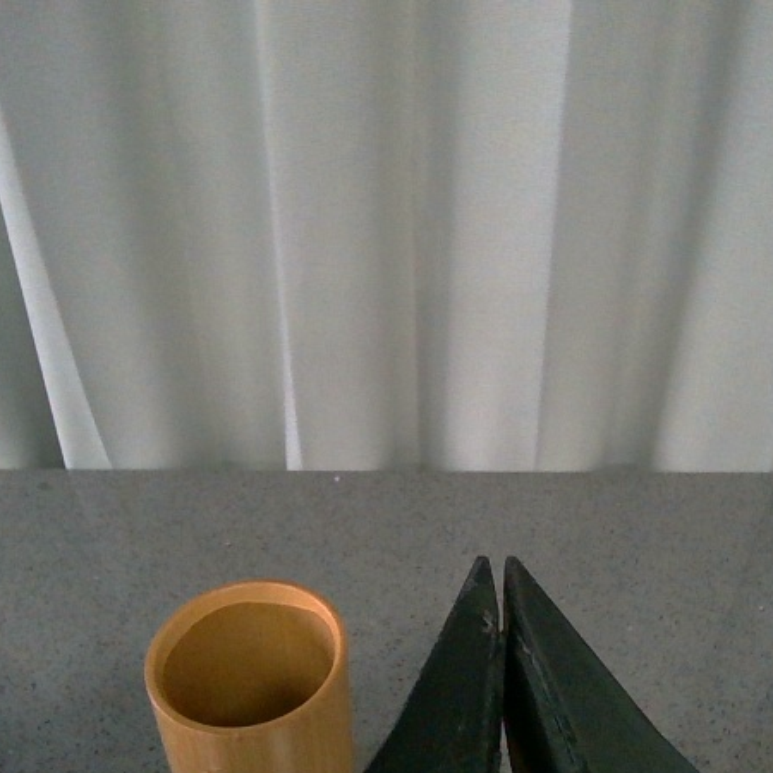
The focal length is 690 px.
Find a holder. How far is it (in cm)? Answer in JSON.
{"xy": [255, 701], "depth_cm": 32.9}
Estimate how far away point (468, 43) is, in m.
0.45
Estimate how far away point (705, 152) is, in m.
0.48
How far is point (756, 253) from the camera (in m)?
0.51
